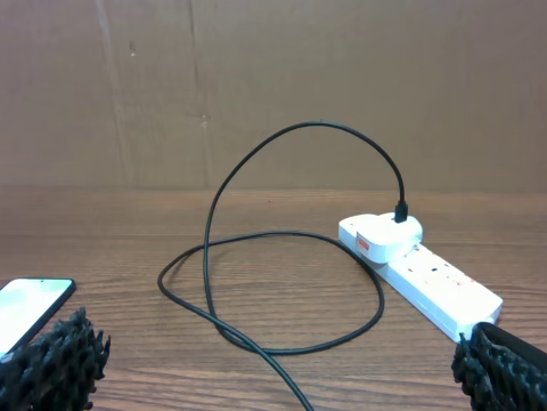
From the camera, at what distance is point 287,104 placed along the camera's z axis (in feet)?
1.897

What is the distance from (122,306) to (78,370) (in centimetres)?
32.7

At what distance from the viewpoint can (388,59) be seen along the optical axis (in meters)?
0.534

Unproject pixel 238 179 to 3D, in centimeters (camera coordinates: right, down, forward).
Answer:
(-5.9, -4.4, 64.1)

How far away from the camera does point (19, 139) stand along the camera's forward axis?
0.653 metres

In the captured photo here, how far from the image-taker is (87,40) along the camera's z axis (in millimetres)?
572

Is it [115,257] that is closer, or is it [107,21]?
[115,257]

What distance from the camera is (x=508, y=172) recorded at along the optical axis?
0.583m

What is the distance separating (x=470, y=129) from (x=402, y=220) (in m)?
0.274

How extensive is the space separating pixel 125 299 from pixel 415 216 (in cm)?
39.2

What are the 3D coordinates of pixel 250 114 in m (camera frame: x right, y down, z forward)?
(-0.037, -0.144, 0.592)

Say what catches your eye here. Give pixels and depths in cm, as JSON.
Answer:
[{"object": "brown cardboard wall", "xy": [293, 80], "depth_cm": 56.2}, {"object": "socket", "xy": [430, 280], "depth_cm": 35.6}]

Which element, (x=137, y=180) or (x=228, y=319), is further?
(x=137, y=180)

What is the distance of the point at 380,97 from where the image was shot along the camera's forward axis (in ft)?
1.829

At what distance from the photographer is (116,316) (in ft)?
1.219

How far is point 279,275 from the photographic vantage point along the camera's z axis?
0.417m

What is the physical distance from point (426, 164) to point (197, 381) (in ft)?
1.562
